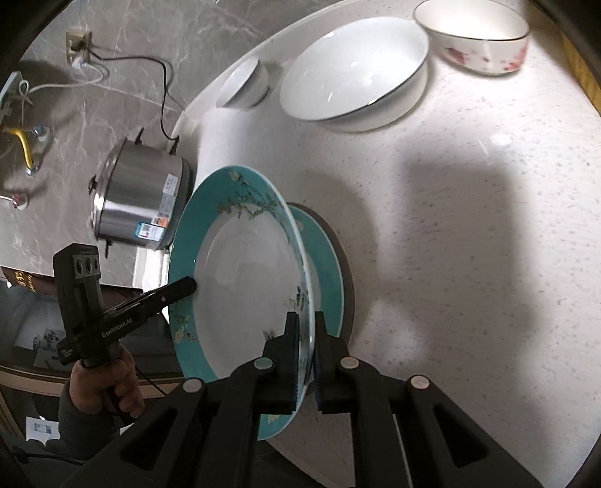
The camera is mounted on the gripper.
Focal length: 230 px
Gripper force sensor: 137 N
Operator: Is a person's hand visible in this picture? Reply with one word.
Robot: Yes
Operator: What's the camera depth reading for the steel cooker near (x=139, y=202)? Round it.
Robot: 37 centimeters
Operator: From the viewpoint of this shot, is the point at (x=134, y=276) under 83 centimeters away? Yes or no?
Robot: yes
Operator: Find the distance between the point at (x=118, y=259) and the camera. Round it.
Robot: 55 centimeters
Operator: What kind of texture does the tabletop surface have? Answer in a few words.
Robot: Fine speckles
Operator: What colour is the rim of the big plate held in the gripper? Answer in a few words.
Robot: Turquoise blue-green
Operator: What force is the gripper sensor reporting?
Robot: The gripper force sensor is reporting 137 N.
